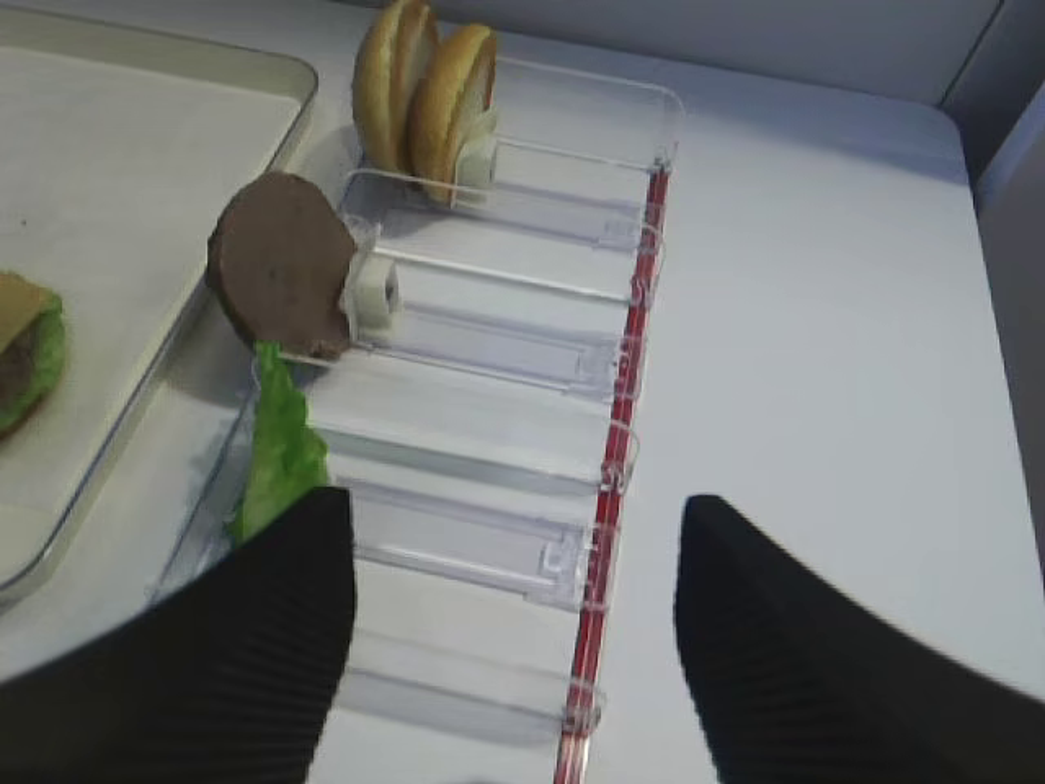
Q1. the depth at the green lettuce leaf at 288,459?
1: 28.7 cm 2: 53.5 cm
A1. 1: 28.7 cm

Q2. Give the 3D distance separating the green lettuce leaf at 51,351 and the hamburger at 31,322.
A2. 1.6 cm

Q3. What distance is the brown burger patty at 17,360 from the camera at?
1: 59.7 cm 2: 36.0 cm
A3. 2: 36.0 cm

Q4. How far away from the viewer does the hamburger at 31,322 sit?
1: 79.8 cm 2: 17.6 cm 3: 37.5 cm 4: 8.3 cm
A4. 3: 37.5 cm

